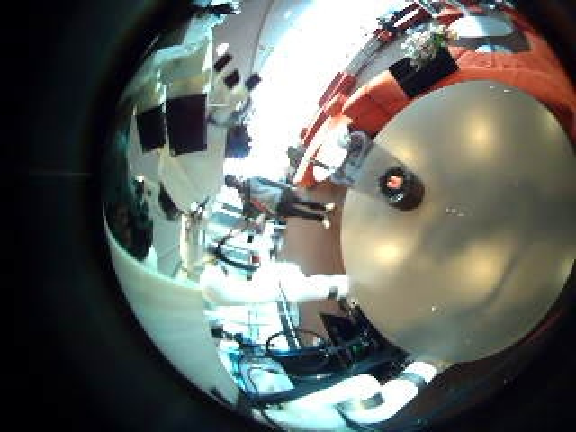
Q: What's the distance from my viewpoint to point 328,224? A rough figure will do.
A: Somewhere near 2.09 m.
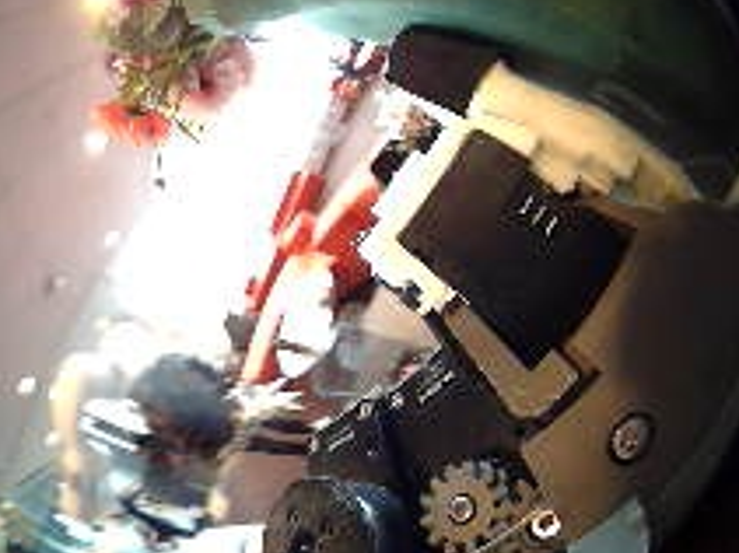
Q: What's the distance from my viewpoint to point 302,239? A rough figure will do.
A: Somewhere near 2.74 m.
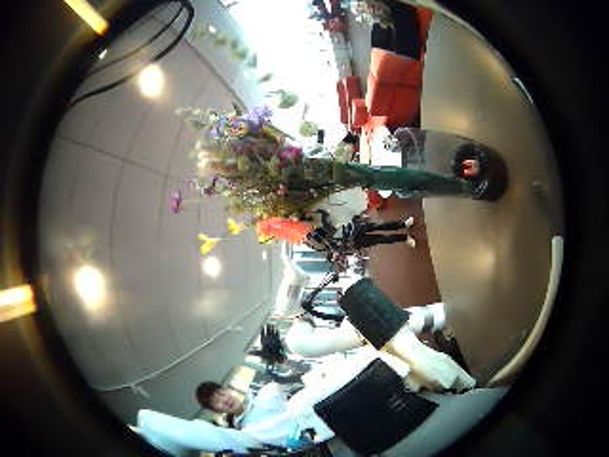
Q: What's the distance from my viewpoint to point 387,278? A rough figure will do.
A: Somewhere near 2.48 m.
